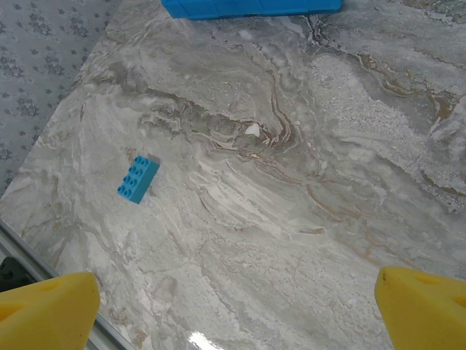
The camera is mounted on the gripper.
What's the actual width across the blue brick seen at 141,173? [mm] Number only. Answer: 36
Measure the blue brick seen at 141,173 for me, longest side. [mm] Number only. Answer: 60
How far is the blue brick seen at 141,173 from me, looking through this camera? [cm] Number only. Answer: 39.8
